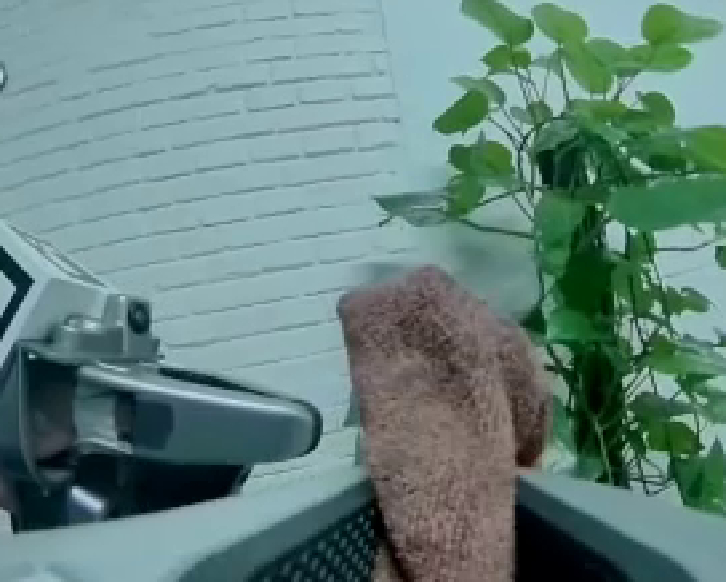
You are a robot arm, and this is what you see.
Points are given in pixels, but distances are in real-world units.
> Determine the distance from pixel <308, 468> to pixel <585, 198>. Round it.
79 centimeters
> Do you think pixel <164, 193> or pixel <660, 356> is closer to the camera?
Pixel <660, 356>
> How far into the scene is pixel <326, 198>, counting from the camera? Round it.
91 centimeters
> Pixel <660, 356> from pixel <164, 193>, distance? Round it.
101 centimeters
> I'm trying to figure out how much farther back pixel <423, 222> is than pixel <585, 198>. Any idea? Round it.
16 centimeters
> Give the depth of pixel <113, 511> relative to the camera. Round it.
18 centimeters
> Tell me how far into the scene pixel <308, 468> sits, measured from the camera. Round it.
89 centimeters
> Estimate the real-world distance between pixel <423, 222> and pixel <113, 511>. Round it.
52 centimeters
